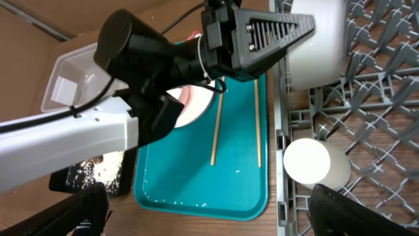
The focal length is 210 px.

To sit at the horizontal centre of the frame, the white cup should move left.
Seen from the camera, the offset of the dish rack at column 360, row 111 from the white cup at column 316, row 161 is 11 cm right, 6 cm up and 8 cm forward.
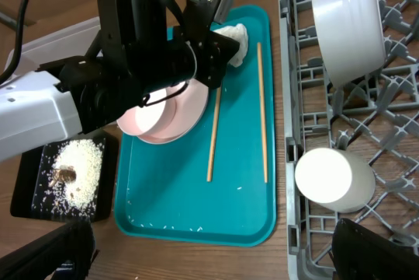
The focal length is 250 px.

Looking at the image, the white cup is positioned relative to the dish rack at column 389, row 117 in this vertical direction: down.
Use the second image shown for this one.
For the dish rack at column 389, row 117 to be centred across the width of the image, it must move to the left.
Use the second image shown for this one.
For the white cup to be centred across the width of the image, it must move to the left.
